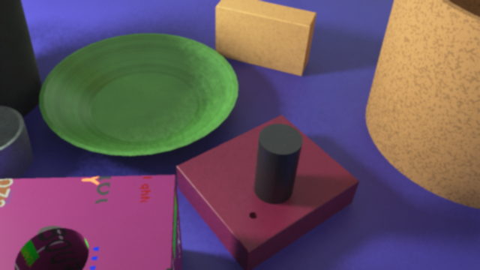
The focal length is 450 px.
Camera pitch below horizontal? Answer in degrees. 44
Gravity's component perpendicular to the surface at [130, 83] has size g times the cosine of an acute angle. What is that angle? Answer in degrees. 0
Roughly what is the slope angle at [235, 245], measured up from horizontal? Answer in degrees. 90
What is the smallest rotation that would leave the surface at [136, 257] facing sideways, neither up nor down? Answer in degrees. 90
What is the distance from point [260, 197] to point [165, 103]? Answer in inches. 5.2
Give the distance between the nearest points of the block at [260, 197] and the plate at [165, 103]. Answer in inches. 0.5
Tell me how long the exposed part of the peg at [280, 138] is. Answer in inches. 1.7
